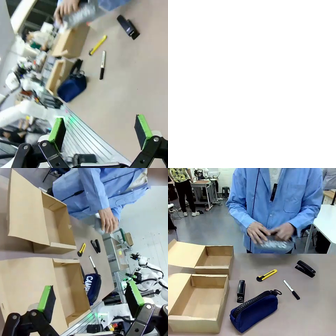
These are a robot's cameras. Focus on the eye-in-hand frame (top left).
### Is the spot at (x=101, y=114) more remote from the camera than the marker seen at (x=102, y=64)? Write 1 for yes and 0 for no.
0

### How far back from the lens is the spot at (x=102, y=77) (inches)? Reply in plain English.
The depth of the spot at (x=102, y=77) is 19.6 inches.

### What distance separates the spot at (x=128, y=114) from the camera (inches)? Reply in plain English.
The camera is separated from the spot at (x=128, y=114) by 13.0 inches.

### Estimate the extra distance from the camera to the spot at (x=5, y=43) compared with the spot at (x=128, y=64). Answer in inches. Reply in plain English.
Depth-wise, the spot at (x=5, y=43) exceeds the spot at (x=128, y=64) by 153.3 inches.

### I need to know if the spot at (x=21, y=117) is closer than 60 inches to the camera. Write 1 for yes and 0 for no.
1

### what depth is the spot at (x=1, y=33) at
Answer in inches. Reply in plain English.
The camera is separated from the spot at (x=1, y=33) by 134.2 inches.

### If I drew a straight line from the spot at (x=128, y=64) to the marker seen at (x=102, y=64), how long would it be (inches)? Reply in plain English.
distance from the spot at (x=128, y=64) to the marker seen at (x=102, y=64) is roughly 5.7 inches

